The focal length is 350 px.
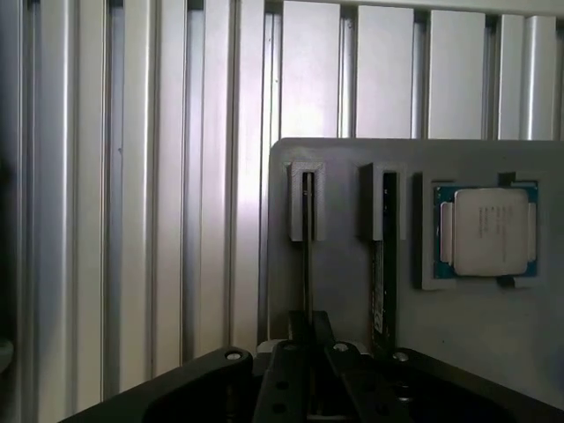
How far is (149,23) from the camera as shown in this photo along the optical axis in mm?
178

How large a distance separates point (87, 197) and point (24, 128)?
1.86 inches

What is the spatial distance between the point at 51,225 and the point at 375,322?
0.561 ft

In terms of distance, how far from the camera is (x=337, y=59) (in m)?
0.183

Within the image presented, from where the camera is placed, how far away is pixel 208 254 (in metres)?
0.181

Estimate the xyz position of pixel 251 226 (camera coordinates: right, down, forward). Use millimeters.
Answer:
(-16, 6, 182)

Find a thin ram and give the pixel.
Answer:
[307,248]

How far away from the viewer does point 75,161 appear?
0.578 feet

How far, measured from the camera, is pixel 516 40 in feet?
0.621

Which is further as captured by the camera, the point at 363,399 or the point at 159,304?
the point at 159,304

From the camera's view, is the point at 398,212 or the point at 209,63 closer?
the point at 398,212

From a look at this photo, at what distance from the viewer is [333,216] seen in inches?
6.88

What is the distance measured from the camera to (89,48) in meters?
0.177

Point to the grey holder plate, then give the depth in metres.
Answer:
(344, 292), 0.175 metres

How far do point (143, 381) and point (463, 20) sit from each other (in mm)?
257

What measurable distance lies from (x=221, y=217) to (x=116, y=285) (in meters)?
0.065

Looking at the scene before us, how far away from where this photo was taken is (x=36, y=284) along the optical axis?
0.174m

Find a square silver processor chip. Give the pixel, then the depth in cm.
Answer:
(489, 232), 16.6 cm

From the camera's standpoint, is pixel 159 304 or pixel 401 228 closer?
pixel 401 228

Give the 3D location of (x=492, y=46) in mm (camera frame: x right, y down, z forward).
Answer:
(117, -94, 191)
